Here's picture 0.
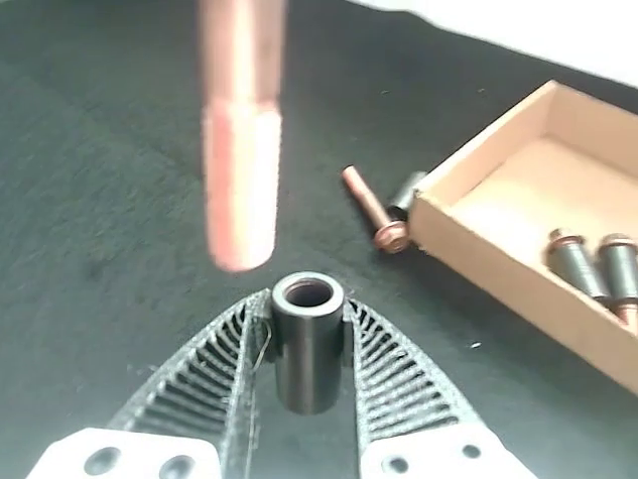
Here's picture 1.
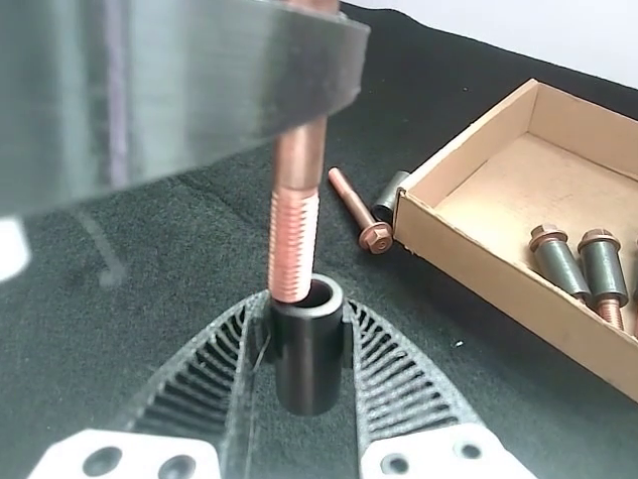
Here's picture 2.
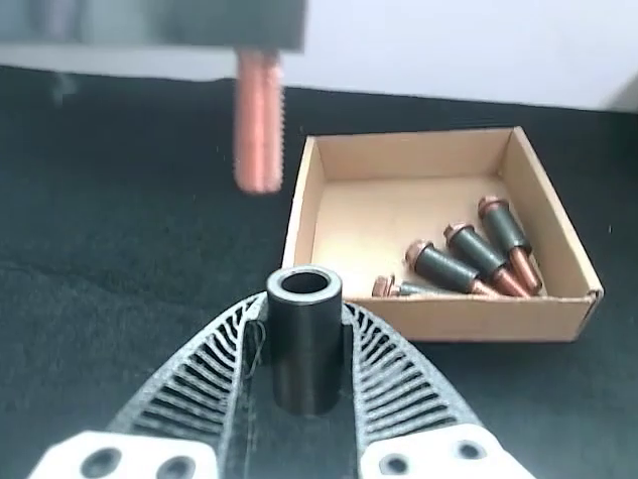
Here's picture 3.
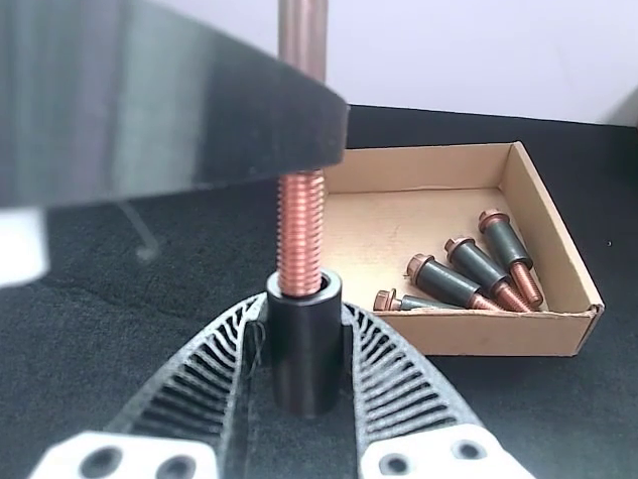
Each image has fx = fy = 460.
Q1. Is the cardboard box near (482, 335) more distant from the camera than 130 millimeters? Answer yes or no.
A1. Yes.

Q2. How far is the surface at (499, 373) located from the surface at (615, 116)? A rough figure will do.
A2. Roughly 289 millimeters.

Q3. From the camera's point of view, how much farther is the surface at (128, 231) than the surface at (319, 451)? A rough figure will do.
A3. Roughly 142 millimeters.

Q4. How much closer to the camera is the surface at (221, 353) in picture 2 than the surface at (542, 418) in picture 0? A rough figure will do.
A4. 121 millimeters.

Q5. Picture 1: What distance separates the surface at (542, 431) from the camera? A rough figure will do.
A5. Roughly 220 millimeters.

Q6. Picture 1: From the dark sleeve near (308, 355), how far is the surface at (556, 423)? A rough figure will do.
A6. Roughly 164 millimeters.

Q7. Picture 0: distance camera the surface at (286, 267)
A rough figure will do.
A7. Roughly 280 millimeters.

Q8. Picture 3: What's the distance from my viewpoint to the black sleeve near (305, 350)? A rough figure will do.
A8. Roughly 115 millimeters.

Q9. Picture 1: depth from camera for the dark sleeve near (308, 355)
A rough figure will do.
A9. Roughly 122 millimeters.

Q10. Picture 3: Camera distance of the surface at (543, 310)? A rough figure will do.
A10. Roughly 277 millimeters.

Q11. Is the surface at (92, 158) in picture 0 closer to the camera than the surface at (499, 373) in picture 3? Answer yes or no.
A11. No.

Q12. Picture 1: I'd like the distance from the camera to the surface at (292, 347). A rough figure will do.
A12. Roughly 121 millimeters.

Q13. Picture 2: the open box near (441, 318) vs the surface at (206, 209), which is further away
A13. The surface at (206, 209).

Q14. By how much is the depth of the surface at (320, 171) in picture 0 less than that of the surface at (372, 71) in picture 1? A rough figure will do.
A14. 81 millimeters.

